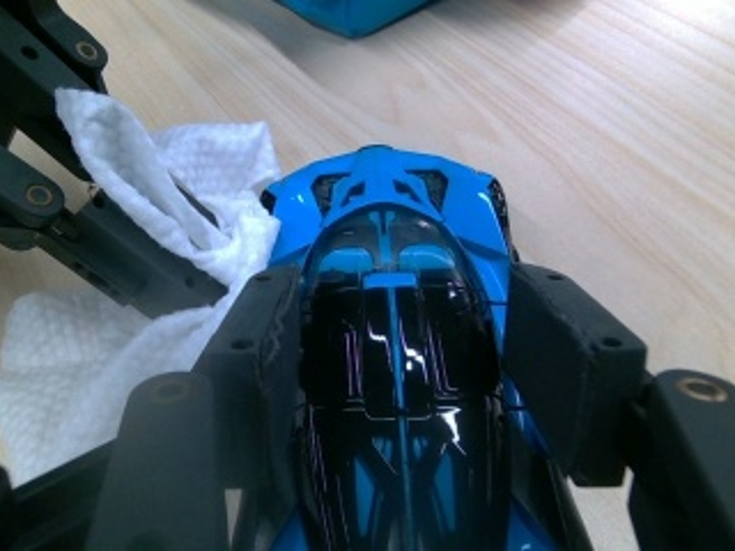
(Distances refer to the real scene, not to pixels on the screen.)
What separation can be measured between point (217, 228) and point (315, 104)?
0.093m

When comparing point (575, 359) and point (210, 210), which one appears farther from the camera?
point (210, 210)

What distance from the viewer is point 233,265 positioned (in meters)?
0.115

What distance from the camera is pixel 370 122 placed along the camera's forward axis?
0.186 meters

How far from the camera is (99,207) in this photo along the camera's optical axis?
0.113 m

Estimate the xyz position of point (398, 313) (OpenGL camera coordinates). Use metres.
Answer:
(0.005, -0.007, -0.088)

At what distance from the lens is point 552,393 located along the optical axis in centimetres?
7.5

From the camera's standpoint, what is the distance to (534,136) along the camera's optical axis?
17.9 centimetres

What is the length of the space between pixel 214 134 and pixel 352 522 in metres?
0.113

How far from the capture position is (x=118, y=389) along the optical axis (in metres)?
0.111

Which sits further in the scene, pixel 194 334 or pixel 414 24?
pixel 414 24

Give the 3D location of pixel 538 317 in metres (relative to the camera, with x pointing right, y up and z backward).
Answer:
(0.027, -0.007, -0.080)

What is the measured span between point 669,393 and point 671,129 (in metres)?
0.150

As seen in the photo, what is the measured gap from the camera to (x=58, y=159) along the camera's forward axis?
0.128 meters

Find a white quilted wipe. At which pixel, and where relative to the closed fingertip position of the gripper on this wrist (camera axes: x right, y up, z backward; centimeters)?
(164, 216), offset (-5.6, 2.0, -0.5)

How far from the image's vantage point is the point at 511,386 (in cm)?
8.8

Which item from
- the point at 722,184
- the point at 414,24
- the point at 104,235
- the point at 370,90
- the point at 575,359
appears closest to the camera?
the point at 575,359

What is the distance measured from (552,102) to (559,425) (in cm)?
15.0
